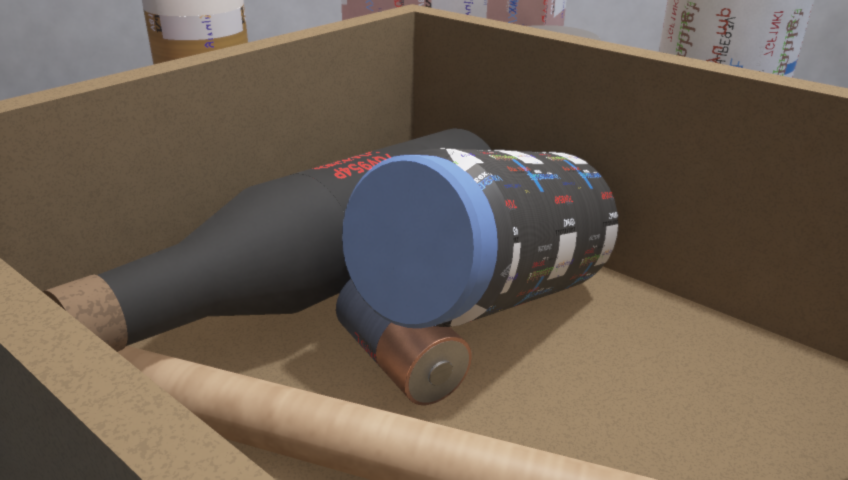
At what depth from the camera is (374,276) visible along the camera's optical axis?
271mm

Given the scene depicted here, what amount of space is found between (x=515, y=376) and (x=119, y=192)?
0.19 m

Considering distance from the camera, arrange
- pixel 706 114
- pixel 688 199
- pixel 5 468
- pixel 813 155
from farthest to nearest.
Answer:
pixel 688 199, pixel 706 114, pixel 813 155, pixel 5 468

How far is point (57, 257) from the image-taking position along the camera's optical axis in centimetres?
29.1

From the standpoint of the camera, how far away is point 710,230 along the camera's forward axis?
340 mm

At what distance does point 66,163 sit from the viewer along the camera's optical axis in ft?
0.92

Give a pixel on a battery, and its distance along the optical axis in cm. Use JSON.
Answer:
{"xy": [407, 351], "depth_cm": 28.0}

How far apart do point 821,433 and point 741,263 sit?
0.09 m

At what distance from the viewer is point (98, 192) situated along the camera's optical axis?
11.61 inches

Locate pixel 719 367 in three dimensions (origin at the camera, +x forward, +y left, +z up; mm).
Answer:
(317, -133, -57)

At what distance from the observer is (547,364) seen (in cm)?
31.7

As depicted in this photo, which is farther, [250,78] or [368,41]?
[368,41]

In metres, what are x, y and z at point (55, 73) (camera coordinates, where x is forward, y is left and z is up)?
(0.854, 0.448, 0.202)

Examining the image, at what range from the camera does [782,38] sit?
0.38m

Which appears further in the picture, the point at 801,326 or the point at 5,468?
the point at 801,326

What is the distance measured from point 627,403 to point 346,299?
129 millimetres

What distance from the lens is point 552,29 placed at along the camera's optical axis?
0.45m
